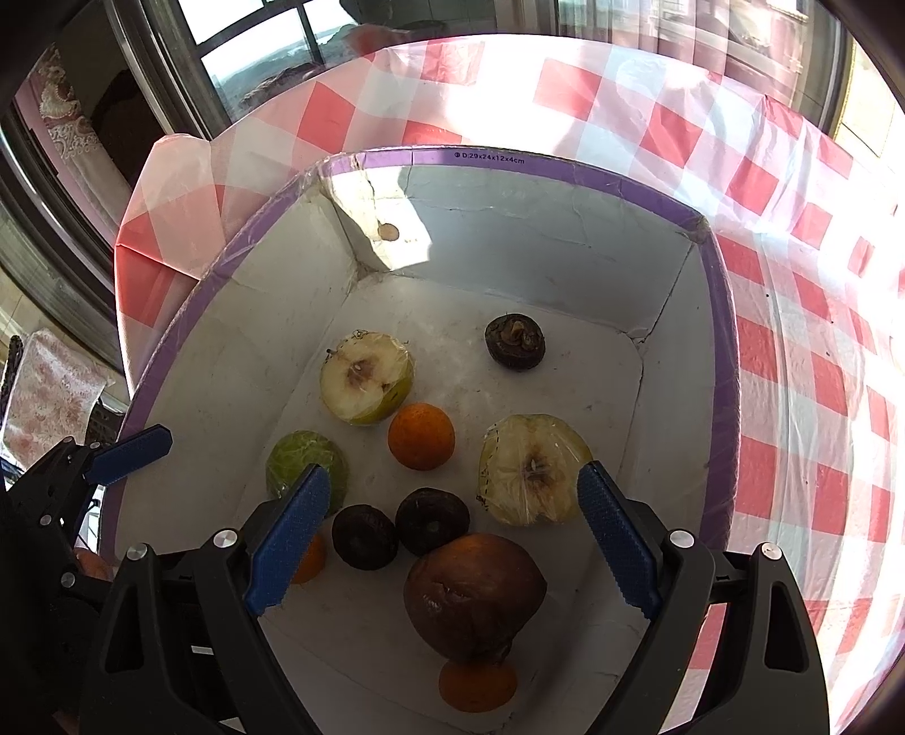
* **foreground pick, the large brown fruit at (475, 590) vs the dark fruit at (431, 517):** The large brown fruit.
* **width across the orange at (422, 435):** 3.9 cm.
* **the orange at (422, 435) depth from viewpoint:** 18.8 cm.
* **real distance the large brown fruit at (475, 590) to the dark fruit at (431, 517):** 5.5 cm.
